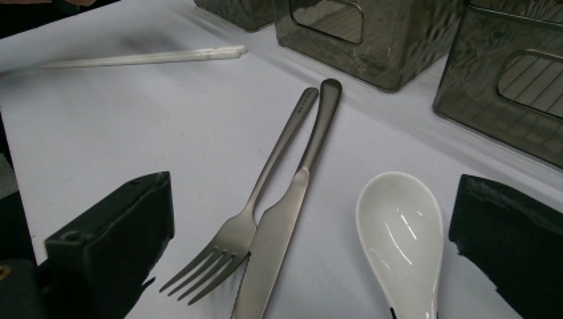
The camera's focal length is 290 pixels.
As the crow flies, the steel fork located at (244, 226) to the spot at (493, 67) is 17.0 cm.
The range from the camera to the white spoon located at (400, 233) is 14.1 cm.
The estimated depth of the steel fork located at (244, 226) from the camera is 16.7 cm.
